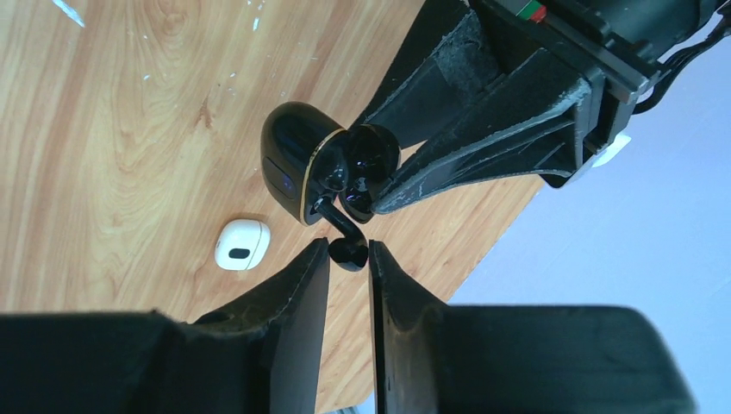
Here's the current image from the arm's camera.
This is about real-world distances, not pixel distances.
What distance separates the point at (x=113, y=247) from the point at (x=42, y=235)?
4.6 cm

Let me know the depth of the point at (x=113, y=247).
29.8 cm

What's the straight distance from the point at (x=422, y=44) over to the point at (x=77, y=190)?
25.8 cm

Can you tell how far the point at (x=651, y=72) is from the camera?
11.0 cm

I'm trying to figure out if the point at (x=336, y=356) or the point at (x=400, y=206) is closer to the camera. Which?
the point at (x=400, y=206)

Need depth of the point at (x=42, y=235) from the camera.
26.5 cm

